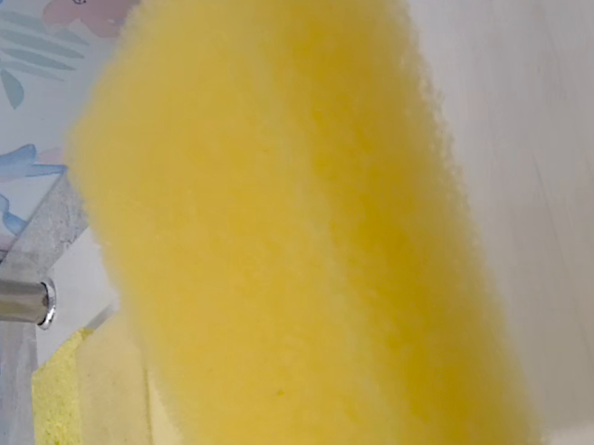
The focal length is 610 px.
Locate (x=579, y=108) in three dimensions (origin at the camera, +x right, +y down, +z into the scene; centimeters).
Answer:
(7.7, -3.1, 16.1)

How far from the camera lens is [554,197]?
0.532 feet

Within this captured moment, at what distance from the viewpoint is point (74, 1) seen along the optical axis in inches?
21.95

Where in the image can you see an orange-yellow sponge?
(307, 327)

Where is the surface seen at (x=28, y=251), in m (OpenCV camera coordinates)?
(-0.248, 0.036, 0.701)

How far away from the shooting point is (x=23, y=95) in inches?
24.93

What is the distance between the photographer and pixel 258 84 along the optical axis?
8.4 cm

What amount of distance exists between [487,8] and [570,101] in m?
0.046

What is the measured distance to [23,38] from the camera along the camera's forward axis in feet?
1.913

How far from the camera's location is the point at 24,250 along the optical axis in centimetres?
70.8

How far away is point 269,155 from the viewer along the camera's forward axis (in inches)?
3.30

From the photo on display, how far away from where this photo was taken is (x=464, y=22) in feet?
0.664
